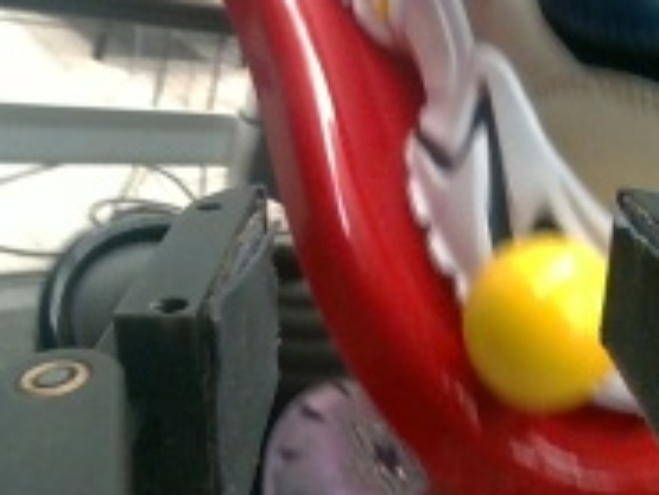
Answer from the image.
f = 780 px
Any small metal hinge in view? no
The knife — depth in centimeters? No knife in view, so I can't say.
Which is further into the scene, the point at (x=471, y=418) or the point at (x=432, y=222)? The farther one is the point at (x=432, y=222).
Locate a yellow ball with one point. (x=536, y=322)
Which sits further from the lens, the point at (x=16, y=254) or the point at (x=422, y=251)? That's the point at (x=16, y=254).
